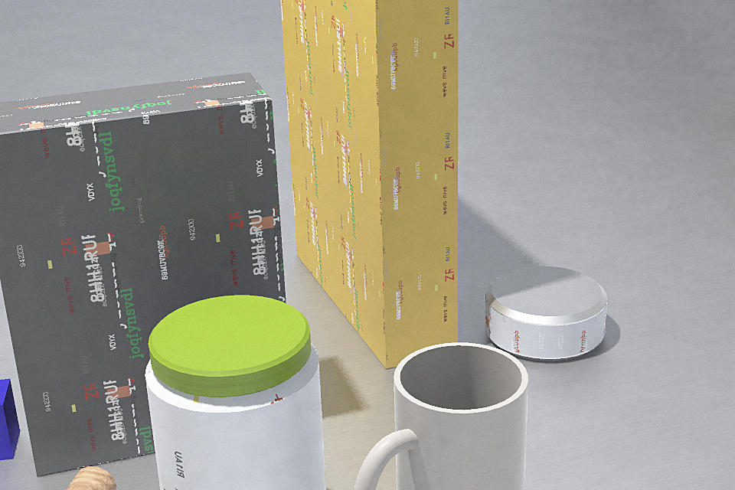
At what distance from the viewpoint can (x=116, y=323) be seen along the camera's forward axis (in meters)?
0.669

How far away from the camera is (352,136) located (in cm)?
77.0

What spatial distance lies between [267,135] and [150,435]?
0.661 feet

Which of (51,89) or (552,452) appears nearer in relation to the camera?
(552,452)

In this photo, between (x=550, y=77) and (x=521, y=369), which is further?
(x=550, y=77)

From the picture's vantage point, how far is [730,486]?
665 millimetres

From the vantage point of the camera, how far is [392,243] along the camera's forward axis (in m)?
0.755

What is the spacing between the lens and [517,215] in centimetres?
102.2

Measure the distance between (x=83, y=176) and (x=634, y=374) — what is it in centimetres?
38.6

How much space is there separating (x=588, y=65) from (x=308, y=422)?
3.115 feet

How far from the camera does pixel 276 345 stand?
572 millimetres

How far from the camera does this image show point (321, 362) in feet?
2.639

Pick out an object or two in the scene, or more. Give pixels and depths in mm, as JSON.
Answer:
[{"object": "jar", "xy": [236, 397], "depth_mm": 558}, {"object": "can", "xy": [545, 313], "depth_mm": 785}]

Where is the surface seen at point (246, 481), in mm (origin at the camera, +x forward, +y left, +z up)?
(573, 60, -117)

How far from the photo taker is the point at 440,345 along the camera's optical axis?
59.5 cm

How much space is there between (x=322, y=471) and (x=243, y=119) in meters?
0.198

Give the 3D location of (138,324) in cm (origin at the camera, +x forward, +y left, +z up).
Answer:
(67.4, 13.3, -4.6)

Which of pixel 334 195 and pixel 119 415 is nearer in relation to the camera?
pixel 119 415
